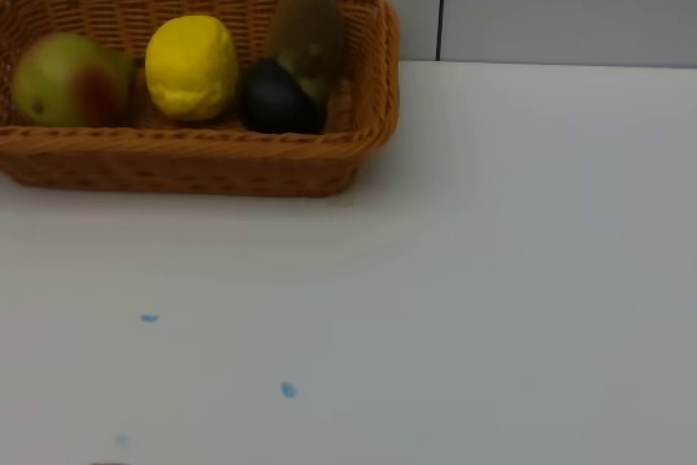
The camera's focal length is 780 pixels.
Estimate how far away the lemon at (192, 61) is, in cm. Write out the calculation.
Real size ≈ 7.2 cm
Edge pixels: (192, 16), (192, 120)
Apparent size = 120 − 16 = 104 px
Depth = focal length × real size ÷ apparent size = 780 × 7.2 ÷ 104 = 54.0 cm
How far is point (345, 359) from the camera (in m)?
0.456
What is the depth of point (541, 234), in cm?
53.0
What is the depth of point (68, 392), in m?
0.433
